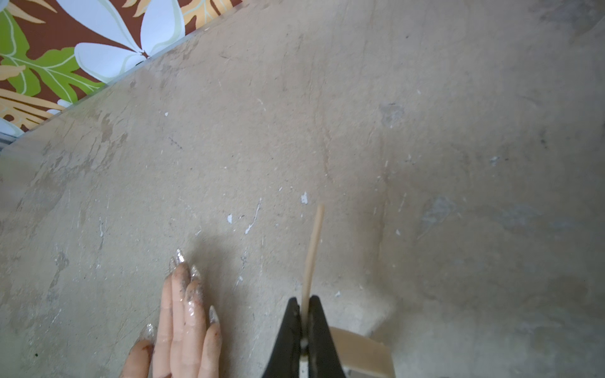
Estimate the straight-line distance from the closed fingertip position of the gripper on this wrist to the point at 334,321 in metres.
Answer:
0.06

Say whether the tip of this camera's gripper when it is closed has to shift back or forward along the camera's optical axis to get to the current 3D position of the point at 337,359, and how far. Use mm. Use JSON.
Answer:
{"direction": "back", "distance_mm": 33}

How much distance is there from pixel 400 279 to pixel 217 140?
0.640 ft

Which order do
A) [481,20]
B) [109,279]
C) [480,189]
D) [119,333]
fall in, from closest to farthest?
1. [480,189]
2. [481,20]
3. [119,333]
4. [109,279]

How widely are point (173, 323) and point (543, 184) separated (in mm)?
252

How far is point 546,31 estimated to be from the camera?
129mm

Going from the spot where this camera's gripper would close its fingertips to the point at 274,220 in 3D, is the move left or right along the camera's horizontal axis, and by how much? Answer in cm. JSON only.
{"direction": "left", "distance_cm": 2.2}

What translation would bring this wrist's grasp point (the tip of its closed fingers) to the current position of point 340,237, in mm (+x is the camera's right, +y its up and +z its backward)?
(27, 19, -54)

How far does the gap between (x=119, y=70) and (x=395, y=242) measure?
0.49m

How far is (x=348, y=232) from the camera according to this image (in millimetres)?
148

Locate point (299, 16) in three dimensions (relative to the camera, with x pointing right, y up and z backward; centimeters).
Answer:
(-0.1, 16.0, -21.2)

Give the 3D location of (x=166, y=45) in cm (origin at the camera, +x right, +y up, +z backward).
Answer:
(-21.2, 21.0, -33.4)

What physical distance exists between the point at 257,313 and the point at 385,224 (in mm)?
112

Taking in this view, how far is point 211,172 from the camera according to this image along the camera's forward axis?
0.21 meters

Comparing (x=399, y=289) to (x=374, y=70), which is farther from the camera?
(x=374, y=70)

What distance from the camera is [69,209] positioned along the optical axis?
0.30 meters

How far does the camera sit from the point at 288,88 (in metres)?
0.20

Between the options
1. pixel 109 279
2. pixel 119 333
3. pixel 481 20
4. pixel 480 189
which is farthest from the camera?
pixel 109 279

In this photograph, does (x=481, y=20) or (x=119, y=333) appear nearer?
(x=481, y=20)

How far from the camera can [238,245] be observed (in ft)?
0.59

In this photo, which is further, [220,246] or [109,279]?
[109,279]

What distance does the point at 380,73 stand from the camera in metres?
0.17

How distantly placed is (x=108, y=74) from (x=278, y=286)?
1.511 feet

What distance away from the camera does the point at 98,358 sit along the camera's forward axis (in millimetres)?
213

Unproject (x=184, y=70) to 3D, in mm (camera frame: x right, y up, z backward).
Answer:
(-146, 138, -266)

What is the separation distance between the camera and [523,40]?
133 millimetres

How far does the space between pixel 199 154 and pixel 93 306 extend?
0.20 metres
